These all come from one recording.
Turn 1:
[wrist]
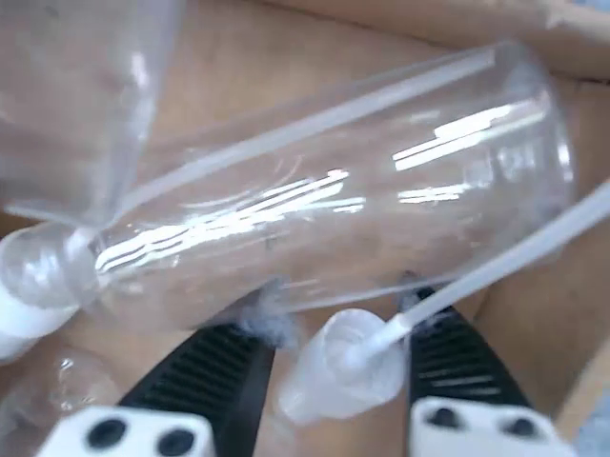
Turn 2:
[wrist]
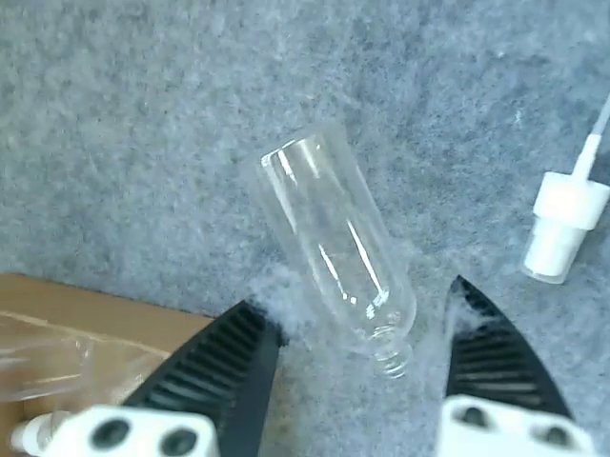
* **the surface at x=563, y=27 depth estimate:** 0.156 m
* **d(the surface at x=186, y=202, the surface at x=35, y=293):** 0.091 m
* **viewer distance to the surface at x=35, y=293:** 0.214 m
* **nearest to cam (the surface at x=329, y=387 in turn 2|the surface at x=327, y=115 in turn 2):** The surface at x=327, y=115 in turn 2
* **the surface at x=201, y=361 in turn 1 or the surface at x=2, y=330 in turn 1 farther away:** The surface at x=2, y=330 in turn 1
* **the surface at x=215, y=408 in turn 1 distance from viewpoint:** 0.087 m
